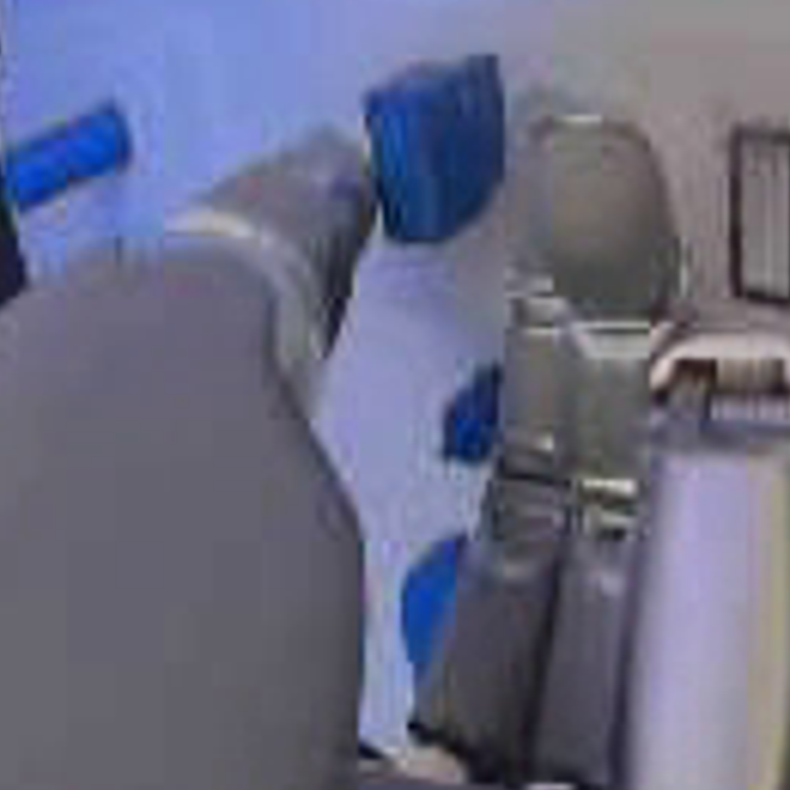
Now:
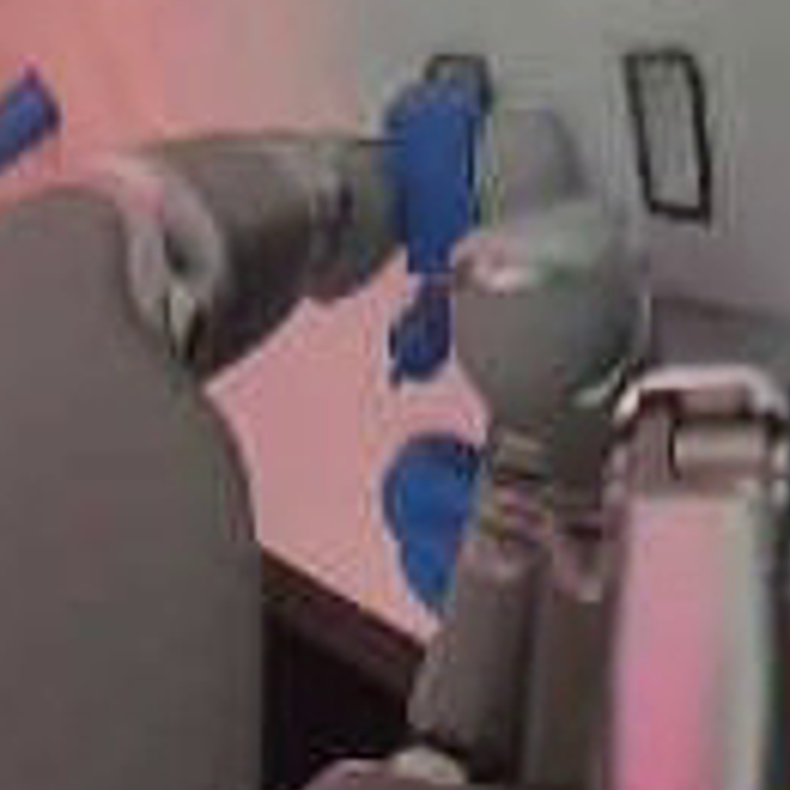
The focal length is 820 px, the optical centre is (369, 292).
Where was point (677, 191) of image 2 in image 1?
[768, 274]
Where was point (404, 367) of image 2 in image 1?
[456, 449]
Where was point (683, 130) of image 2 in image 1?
[779, 211]
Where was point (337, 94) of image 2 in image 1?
hidden
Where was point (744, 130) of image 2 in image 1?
out of view
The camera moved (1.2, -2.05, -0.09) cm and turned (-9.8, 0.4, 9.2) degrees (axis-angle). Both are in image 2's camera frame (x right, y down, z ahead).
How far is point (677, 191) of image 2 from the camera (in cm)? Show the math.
In image 1: (768, 274)
Lens distortion: too large to triangulate
Estimated depth ~ 12.1 cm
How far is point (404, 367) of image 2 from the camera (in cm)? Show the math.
In image 1: (456, 449)
Lens distortion: too large to triangulate
Estimated depth ~ 17.4 cm
